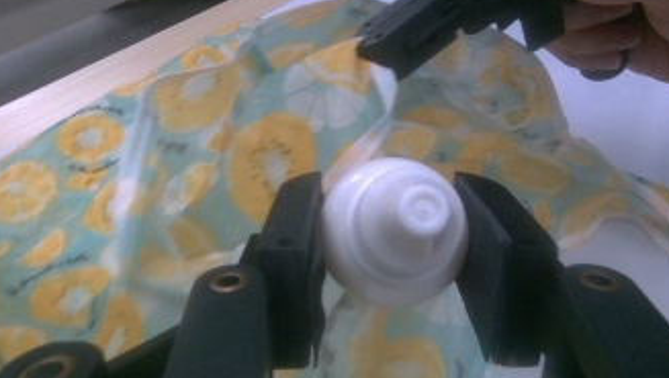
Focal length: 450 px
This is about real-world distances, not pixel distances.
| Euclidean distance pixel (622, 293) to pixel (471, 295) | 27 mm |
| farther one between pixel (471, 166) and pixel (622, 293) | pixel (471, 166) |
| pixel (301, 280) observed depth | 74 mm |
| depth margin pixel (17, 41) over pixel (534, 238) | 1237 mm |
